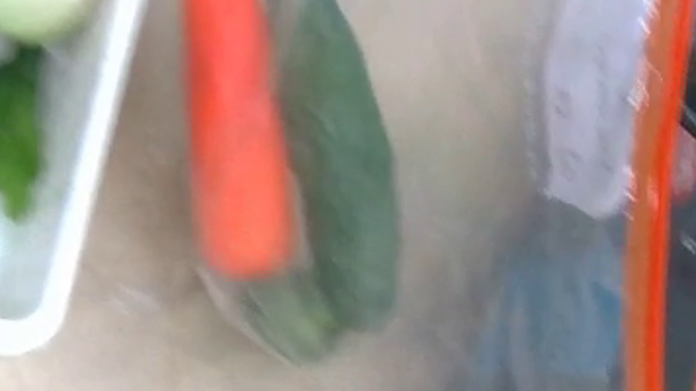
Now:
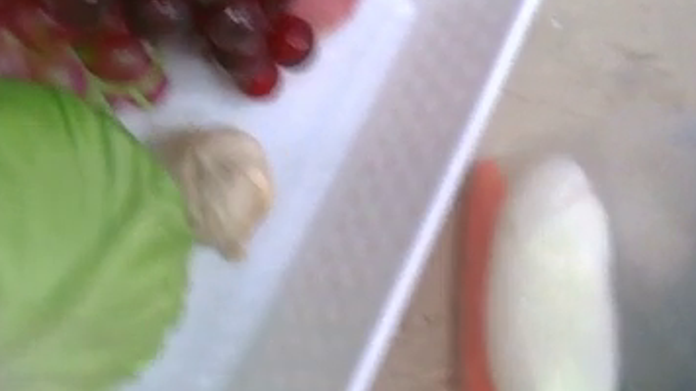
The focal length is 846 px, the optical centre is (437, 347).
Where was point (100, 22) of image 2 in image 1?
out of view
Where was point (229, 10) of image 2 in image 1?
out of view
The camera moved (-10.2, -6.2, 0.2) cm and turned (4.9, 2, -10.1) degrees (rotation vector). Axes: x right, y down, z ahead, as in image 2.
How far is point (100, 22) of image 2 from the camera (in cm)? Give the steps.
Match in image 1: out of view, so can't triangulate
Depth ≈ 26.3 cm
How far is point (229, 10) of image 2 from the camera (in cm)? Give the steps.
Match in image 1: out of view, so can't triangulate
Depth ≈ 28.4 cm
